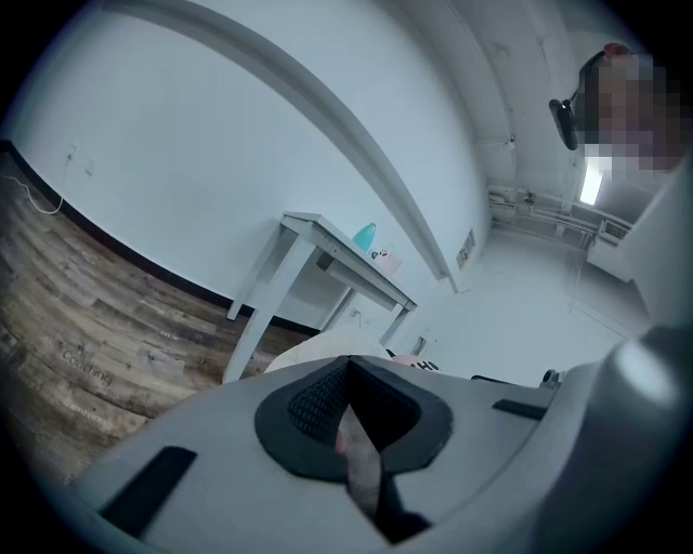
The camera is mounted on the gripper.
1. Which is farther out, point x=455, y=285 or point x=292, y=236? Reply in plain English.
I'd go with point x=455, y=285.
2. Which is farther out, point x=471, y=207 or point x=221, y=213? Reply in plain English.
I'd go with point x=471, y=207.
3. Which is farther out, point x=291, y=328 or point x=381, y=293? Reply in plain English.
I'd go with point x=291, y=328.
4. From this vantage point, how far off is point x=377, y=132? Reply in plain English.
33.7 in from the camera.
5. Let me check the distance from point x=377, y=132 to point x=455, y=285. Reply in plain English.
approx 89.0 in
